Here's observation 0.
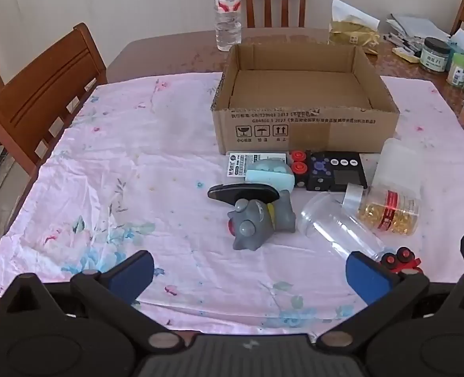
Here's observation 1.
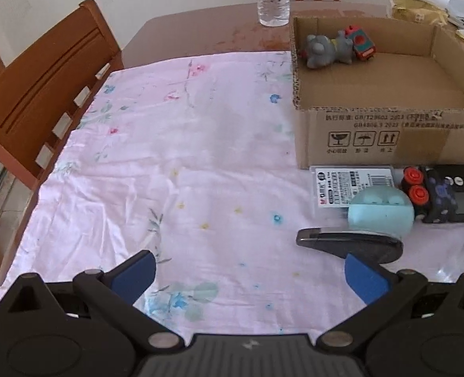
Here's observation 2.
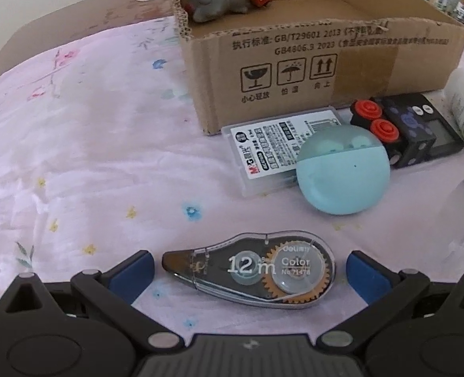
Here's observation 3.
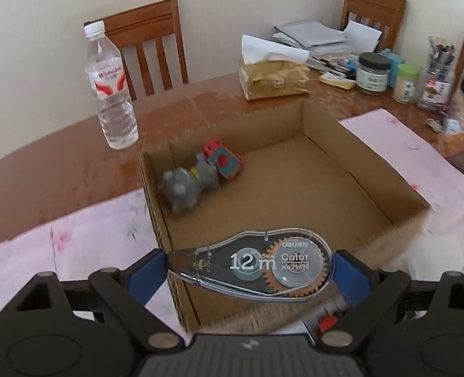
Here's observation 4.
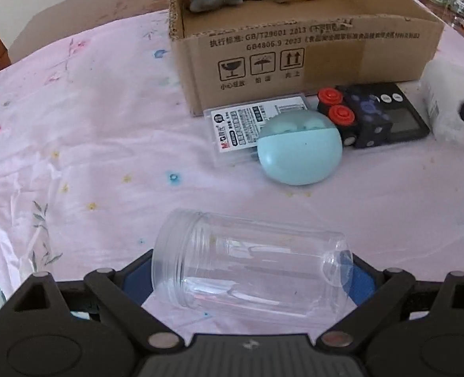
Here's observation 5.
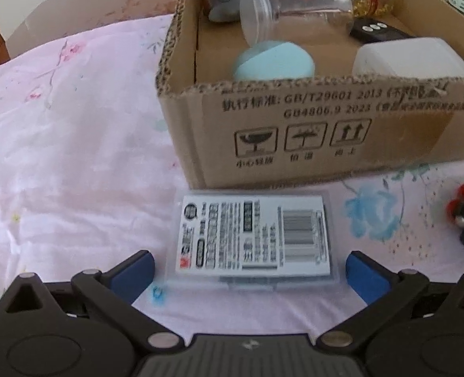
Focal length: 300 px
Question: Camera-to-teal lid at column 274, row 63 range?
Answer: ~0.176 metres.

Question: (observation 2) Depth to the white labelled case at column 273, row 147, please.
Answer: ~0.180 metres.

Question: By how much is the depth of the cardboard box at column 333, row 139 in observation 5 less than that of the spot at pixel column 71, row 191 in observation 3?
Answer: 0.283 metres.

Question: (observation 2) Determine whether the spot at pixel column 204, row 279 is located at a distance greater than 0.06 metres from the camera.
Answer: Yes.

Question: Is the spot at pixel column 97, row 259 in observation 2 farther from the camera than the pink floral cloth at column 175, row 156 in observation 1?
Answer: No.

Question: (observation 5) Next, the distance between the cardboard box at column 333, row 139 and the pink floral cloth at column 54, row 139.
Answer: ~0.198 metres.

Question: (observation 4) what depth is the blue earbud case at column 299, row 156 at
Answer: ~0.183 metres.

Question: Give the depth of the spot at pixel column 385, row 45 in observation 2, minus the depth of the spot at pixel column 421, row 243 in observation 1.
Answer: -0.046 metres.

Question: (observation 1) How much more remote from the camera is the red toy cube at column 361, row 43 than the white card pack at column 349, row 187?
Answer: ~0.083 metres.

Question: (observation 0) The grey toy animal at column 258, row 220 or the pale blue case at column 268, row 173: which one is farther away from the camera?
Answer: The pale blue case.

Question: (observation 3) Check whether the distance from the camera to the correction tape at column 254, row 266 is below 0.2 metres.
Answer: Yes.

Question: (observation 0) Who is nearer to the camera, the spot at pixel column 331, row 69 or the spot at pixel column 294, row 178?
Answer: The spot at pixel column 294, row 178.

